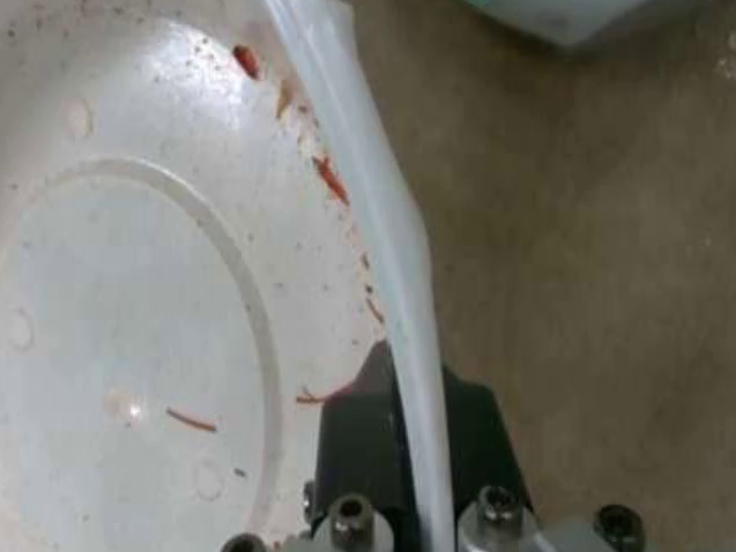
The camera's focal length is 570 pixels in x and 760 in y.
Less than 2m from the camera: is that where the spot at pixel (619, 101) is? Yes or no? Yes.
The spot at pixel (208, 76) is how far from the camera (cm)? 16.9cm.
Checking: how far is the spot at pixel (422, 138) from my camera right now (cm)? 88.6cm.
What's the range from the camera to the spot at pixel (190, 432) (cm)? 18.2cm.
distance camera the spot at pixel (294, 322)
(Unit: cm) 17.1cm.
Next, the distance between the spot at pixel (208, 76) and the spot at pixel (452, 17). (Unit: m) 0.733m.
